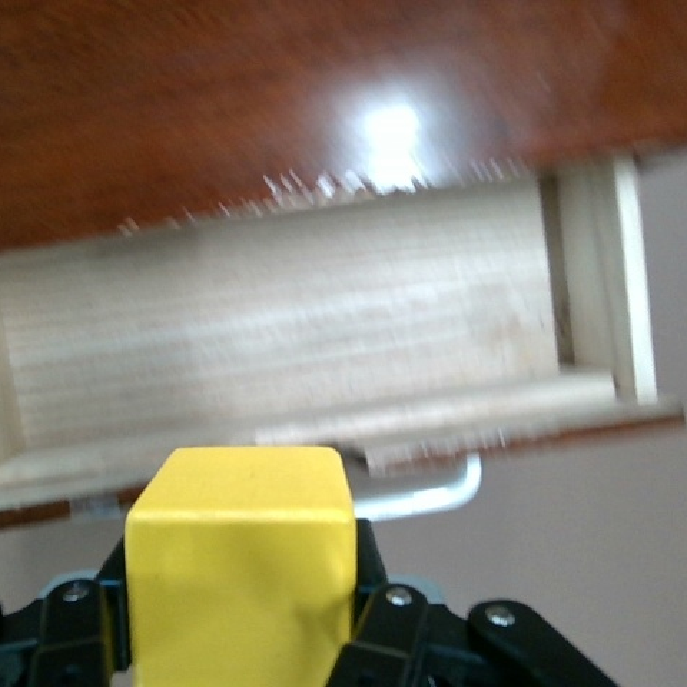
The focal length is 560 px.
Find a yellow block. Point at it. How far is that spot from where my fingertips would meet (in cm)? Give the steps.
Where the fingertips would meet: at (256, 547), depth ≈ 16.4 cm
Yellow block: at (239, 536), depth ≈ 11.8 cm
Ahead = object depth − fingertip depth = 11.8 − 16.4 = -4.6 cm
Right of the fingertips ≈ 0.0 cm
Down from the fingertips ≈ -1.9 cm
Straight-line distance = √(ahead² + right² + down²) = √((-4.6)² + 0.0² + (-1.9)²) = 5.0 cm
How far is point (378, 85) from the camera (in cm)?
22.0
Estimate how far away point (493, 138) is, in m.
0.23
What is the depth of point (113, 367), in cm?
30.3
